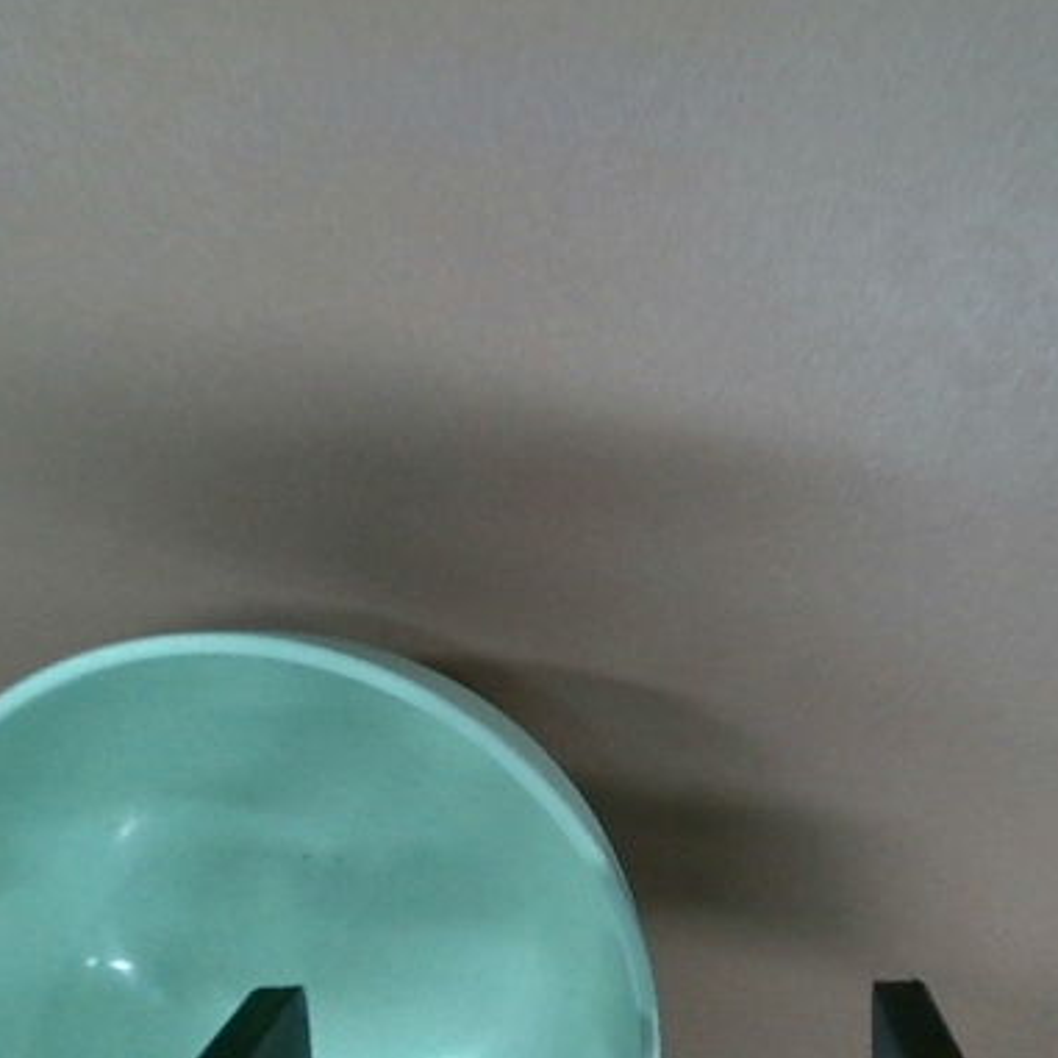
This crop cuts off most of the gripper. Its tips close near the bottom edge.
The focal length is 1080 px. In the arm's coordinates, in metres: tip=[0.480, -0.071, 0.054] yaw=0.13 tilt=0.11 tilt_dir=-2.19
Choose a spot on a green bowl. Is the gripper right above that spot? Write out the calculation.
Green bowl: at (179, 823)
Going straight down, the gripper lands at: (620, 898)
Offset right in the picture ~ -0.090 m
Offset up in the picture ~ 0.009 m
Picture right, in the arm's axes = (cos(yaw), sin(yaw)) = (cos(0.13), sin(0.13)) = (0.992, 0.130)
Picture up, in the arm's axes = (-sin(yaw), cos(yaw)) = (-0.130, 0.992)
Move = offset right * picture right + offset up * picture up = -0.090 * (0.992, 0.130) + 0.009 * (-0.130, 0.992) = (-0.090, -0.003) m
New position = tip + move = (0.480, -0.071) + (-0.090, -0.003) = (0.390, -0.074) m
Length of the move = sqrt((-0.090)**2 + (-0.003)**2) = 0.090 m
Lined up (within 0.02 m)? 0.090 >= 0.02, so no
